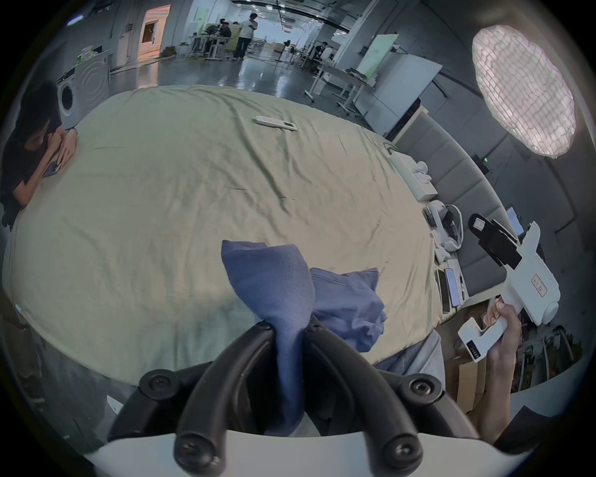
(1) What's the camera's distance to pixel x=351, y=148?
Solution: Approximately 685 millimetres
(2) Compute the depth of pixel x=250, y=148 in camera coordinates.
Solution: Approximately 439 millimetres
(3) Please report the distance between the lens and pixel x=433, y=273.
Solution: Approximately 495 millimetres
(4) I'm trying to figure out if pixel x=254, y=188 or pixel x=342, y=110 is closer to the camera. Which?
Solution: Pixel x=254, y=188
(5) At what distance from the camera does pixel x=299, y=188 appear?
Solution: Approximately 428 millimetres
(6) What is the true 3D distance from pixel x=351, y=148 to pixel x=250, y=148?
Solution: Approximately 464 millimetres
